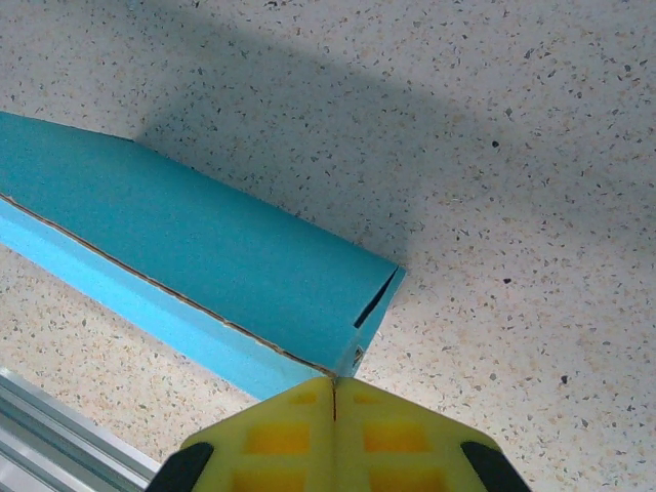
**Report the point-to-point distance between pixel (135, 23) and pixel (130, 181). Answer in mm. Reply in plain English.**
That's roughly 163 mm.

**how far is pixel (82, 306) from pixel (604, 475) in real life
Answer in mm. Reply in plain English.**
My estimate is 338 mm.

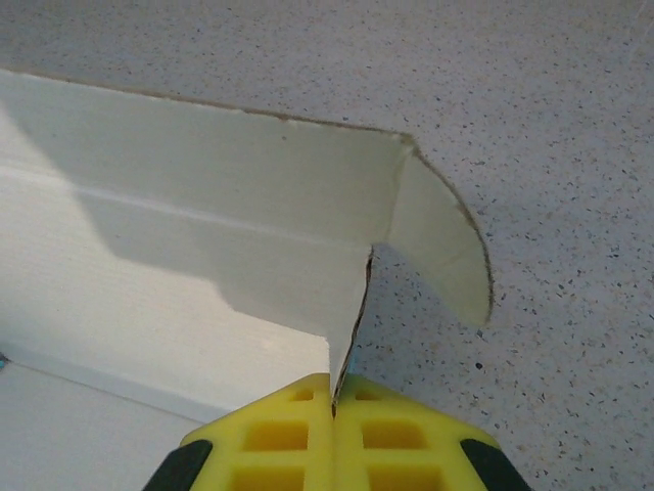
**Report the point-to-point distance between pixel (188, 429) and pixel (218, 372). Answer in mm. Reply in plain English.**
That's roughly 68 mm.

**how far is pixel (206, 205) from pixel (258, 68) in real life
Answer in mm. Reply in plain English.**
My estimate is 319 mm.

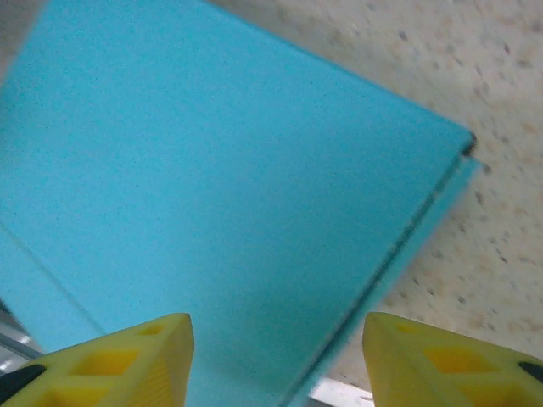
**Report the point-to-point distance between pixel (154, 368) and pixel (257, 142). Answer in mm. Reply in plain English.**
That's roughly 78 mm.

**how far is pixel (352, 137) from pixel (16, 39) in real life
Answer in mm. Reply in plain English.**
My estimate is 244 mm.

